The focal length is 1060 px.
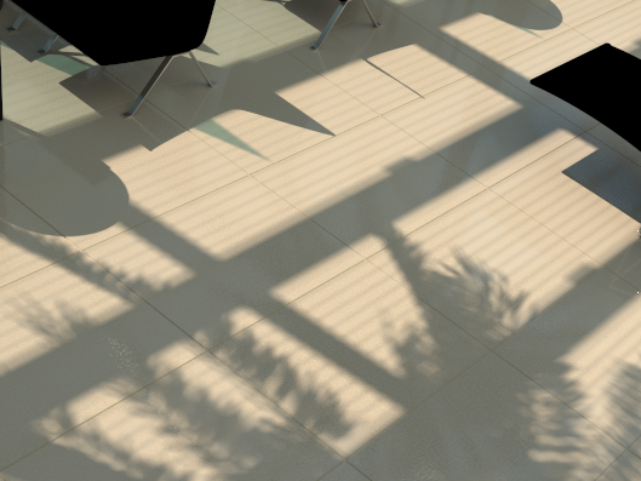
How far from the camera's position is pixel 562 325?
17.9ft

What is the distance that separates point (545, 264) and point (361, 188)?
3.57ft

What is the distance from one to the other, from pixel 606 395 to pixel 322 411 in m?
1.47

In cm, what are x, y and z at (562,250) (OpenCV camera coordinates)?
(134, 5, 600)

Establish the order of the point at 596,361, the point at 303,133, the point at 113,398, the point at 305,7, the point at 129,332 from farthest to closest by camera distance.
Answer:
the point at 305,7
the point at 303,133
the point at 596,361
the point at 129,332
the point at 113,398

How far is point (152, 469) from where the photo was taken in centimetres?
417

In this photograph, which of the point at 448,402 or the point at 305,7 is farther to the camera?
the point at 305,7

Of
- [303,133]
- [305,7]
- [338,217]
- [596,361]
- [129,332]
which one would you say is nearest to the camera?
[129,332]

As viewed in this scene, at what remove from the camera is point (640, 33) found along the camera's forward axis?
844 cm

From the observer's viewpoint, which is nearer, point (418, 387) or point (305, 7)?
point (418, 387)

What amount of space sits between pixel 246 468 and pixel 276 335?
2.77 feet

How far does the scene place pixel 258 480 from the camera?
4231 millimetres

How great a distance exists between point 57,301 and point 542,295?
246cm

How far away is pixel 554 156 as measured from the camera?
676 cm

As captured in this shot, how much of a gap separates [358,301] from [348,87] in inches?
77.6

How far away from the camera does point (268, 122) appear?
250 inches

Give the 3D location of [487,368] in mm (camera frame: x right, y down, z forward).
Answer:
(801, 597, 5075)

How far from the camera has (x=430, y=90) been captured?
706cm

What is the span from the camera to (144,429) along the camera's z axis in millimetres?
4328

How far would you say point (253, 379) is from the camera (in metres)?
4.69

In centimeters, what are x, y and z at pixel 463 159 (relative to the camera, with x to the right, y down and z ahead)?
(84, -46, 651)

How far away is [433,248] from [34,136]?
2108mm

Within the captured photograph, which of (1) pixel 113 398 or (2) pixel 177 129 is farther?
(2) pixel 177 129
